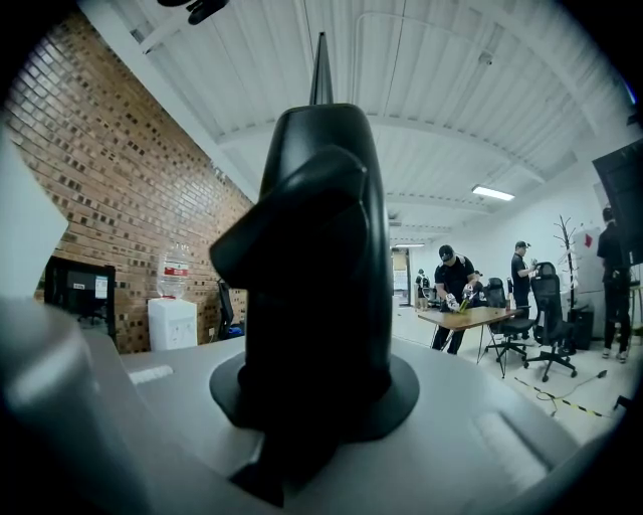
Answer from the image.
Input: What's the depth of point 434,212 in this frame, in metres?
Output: 3.168 metres
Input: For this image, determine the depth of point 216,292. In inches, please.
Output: 62.2 inches
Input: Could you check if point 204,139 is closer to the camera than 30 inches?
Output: No
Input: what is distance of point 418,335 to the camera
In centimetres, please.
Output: 219.6 centimetres
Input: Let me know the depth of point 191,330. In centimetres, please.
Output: 85.7 centimetres
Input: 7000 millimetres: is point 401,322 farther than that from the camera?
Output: No
